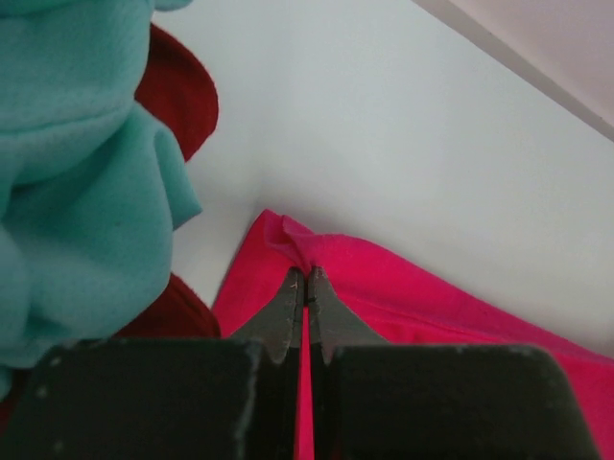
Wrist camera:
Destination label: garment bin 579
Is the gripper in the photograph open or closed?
The gripper is closed, or very nearly so.

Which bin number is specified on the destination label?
The label specifies bin number 579.

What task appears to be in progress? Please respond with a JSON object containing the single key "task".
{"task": "handling pieces of fabric"}

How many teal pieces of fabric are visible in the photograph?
There is one teal piece of fabric visible.

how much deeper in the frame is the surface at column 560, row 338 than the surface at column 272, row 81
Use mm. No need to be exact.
142 millimeters

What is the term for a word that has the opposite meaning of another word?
An antonym

